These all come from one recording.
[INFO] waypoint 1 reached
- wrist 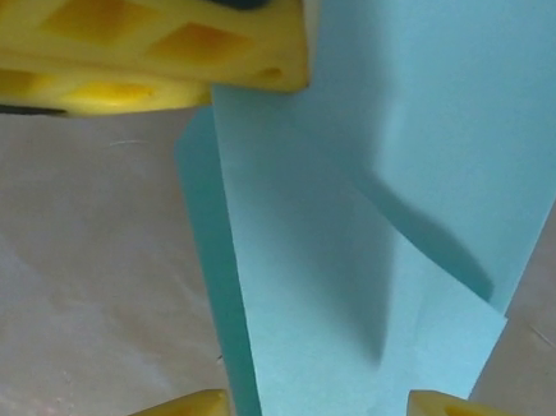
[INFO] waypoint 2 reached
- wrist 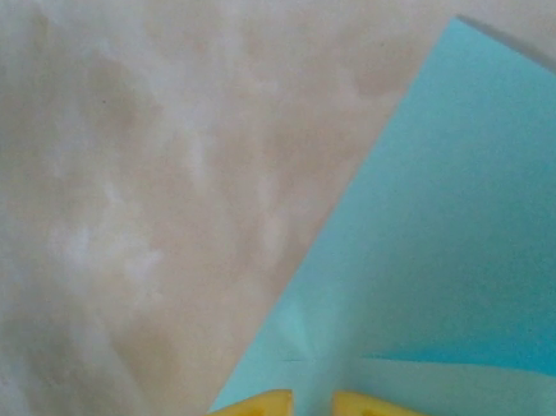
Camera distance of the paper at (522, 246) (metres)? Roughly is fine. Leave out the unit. 0.07
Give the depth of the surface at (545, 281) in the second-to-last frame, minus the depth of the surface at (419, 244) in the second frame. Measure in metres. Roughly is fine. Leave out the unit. 0.05
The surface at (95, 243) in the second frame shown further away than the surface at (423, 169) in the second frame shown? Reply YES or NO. YES
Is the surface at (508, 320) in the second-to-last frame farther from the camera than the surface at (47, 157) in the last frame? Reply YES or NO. NO
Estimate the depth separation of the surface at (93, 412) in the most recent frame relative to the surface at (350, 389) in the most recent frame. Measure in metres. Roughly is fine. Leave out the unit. 0.06
